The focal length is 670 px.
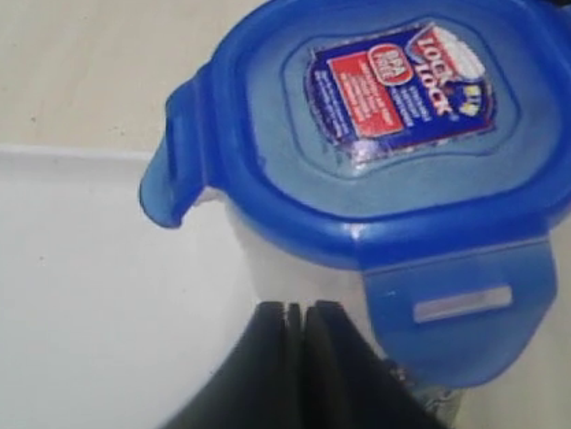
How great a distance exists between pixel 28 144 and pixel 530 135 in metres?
0.328

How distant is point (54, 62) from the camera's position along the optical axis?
43.4 cm

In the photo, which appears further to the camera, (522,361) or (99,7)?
(99,7)

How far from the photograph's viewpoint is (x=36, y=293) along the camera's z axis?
0.329 metres

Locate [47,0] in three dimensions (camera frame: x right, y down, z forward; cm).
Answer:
(-16.5, -14.9, 47.6)

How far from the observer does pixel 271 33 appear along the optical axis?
15.4cm

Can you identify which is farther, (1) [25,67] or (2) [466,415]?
(1) [25,67]

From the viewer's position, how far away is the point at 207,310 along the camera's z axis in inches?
12.36

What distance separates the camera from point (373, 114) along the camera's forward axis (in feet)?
0.439

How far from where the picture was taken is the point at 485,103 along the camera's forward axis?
132mm

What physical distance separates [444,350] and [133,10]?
39.4cm

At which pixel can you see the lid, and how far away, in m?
(407, 136), 0.129 m

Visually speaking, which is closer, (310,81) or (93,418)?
(310,81)

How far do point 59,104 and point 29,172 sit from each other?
0.055 meters

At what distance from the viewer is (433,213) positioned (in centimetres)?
11.8

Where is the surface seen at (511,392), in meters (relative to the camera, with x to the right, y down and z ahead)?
(0.093, 0.073, 0.278)

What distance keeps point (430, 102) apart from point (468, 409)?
0.594ft

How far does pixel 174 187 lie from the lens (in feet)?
0.478
